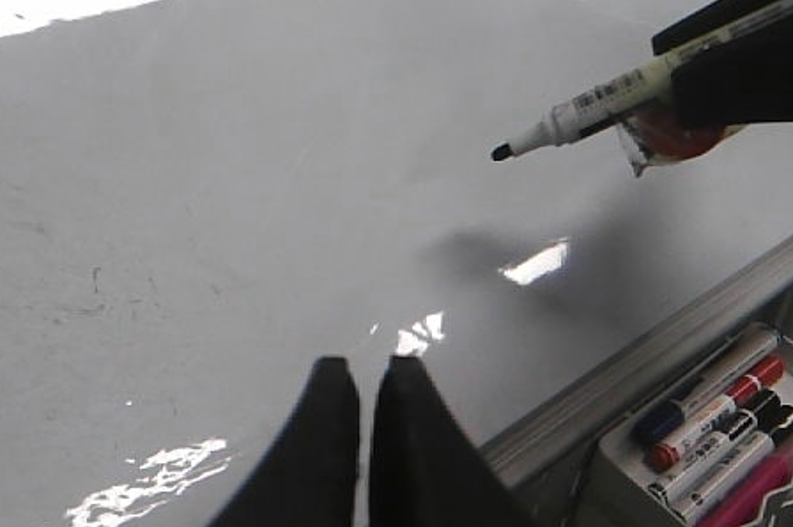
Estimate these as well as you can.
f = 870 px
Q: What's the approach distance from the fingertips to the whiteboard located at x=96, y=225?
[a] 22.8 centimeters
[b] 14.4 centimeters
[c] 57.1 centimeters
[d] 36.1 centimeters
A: b
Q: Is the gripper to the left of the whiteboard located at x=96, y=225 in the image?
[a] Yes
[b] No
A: b
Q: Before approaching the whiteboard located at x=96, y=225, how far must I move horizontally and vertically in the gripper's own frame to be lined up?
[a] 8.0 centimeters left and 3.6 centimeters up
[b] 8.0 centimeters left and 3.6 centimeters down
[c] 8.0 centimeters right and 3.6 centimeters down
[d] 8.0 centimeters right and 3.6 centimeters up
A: b
